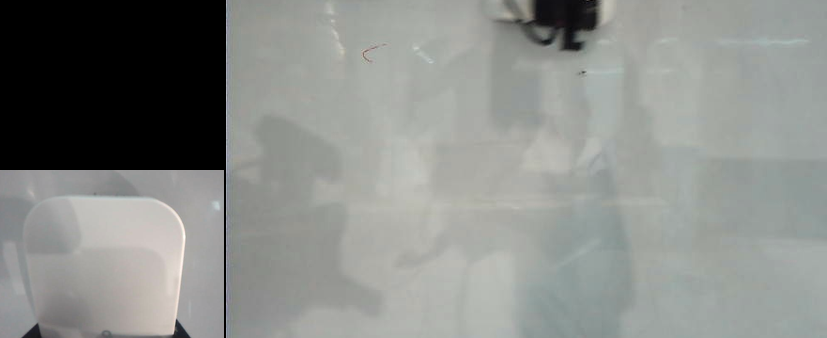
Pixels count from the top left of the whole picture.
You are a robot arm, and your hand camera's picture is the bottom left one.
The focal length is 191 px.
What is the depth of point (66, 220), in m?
0.07
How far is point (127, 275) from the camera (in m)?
0.08
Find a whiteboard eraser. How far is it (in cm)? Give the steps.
Position in the image: (104, 265)
Edges: (27, 272), (181, 272)
Size in the image = 181 - 27 = 154 px
True size: about 6.4 cm
Depth = focal length * true size / size in the image = 191 * 6.4 / 154 = 7.9 cm
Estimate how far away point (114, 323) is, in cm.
8.5
